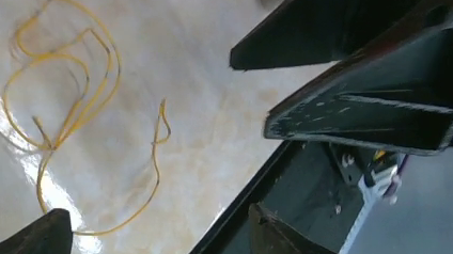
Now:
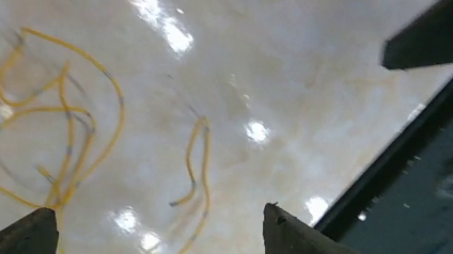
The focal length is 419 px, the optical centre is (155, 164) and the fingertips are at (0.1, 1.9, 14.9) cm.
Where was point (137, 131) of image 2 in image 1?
[112, 108]
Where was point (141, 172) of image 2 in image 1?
[109, 143]
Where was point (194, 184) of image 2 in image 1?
[146, 162]
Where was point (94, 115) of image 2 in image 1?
[84, 85]
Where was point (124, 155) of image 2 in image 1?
[98, 125]
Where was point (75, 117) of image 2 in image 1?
[71, 82]
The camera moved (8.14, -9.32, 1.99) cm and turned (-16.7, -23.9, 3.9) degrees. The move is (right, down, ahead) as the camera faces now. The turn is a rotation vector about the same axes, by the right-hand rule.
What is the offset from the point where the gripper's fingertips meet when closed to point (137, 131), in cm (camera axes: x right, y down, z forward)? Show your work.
In image 1: (112, 108)
Lens distortion: small
Corrected for the turn = (112, 108) rotated by (16.7, 23.9, -3.9) degrees = (288, -36)
Shift in y = -36 - 131 = -167 px
Pixels from centre = -36 - 164 = -200 px
Depth = (focal length * move down - pixels from centre * move ahead) / shift = (419 * (-9.32) - (-200) * 1.99) / (-167) = (-3905.08 - (-398)) / (-167) = -3507.08 / (-167) = 21.0 cm
Right of the camera = (x - centre x) * depth / focal length = (137 - 155) * 21.0 / 419 = -0.9 cm
Down from the camera = (y - centre y) * depth / focal length = (131 - 164) * 21.0 / 419 = -1.7 cm
From the fingertips = (right, down, depth) - fingertips = (-0.9, -1.7, 21.0) - (0.1, 1.9, 14.9) = (-1.0, -3.6, 6.1) cm
If I closed now, would that point be between the fingertips? no
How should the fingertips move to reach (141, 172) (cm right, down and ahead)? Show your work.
In image 1: (109, 143)
Lens distortion: small
Corrected for the turn = (109, 143) rotated by (16.7, 23.9, -3.9) degrees = (286, 7)
Shift in y = 7 - 172 = -165 px
Pixels from centre = 7 - 164 = -157 px
Depth = (focal length * move down - pixels from centre * move ahead) / shift = (419 * (-9.32) - (-157) * 1.99) / (-165) = (-3905.08 - (-312.43)) / (-165) = -3592.65 / (-165) = 21.8 cm
Right of the camera = (x - centre x) * depth / focal length = (141 - 155) * 21.8 / 419 = -0.7 cm
Down from the camera = (y - centre y) * depth / focal length = (172 - 164) * 21.8 / 419 = 0.4 cm
From the fingertips = (right, down, depth) - fingertips = (-0.7, 0.4, 21.8) - (0.1, 1.9, 14.9) = (-0.8, -1.5, 6.9) cm
If I closed now, would that point be between the fingertips? no
